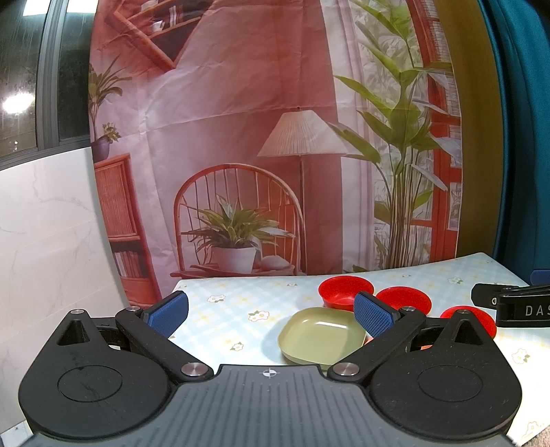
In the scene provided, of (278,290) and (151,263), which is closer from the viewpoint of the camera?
(278,290)

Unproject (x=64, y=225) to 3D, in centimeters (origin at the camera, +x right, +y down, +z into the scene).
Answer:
(-83.0, -2.9, 79.5)

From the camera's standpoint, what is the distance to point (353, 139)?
635mm

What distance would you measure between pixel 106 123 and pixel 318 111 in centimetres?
70.8

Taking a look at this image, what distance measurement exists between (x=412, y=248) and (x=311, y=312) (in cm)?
42.3

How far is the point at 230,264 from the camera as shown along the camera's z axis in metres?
0.806

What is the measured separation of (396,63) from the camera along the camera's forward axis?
0.538 m

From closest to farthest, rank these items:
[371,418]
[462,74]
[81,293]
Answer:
[371,418] < [462,74] < [81,293]

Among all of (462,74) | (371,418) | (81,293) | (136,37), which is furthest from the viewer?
(81,293)

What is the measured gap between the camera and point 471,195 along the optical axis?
2.062 ft

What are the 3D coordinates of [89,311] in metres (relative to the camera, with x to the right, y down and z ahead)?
(-0.800, 0.350, 0.895)

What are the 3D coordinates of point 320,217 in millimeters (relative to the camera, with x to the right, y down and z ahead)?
(144, -42, 723)

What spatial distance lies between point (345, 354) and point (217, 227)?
1.743 feet

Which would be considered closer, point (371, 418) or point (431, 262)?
point (371, 418)

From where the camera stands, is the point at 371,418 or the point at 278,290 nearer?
the point at 371,418

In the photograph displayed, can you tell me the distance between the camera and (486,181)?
63.3 centimetres

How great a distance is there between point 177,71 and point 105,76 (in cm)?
31.8

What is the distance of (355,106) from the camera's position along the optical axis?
604mm

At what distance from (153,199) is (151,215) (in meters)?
0.056

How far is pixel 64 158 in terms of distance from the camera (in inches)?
30.06

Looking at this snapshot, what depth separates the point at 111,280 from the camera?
100.1 centimetres

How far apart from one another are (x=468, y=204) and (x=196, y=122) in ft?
2.874

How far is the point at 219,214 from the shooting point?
762 millimetres
